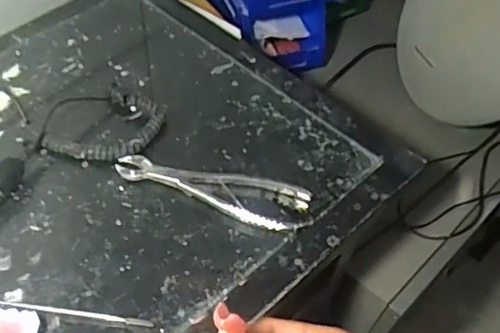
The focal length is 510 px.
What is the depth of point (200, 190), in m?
0.515
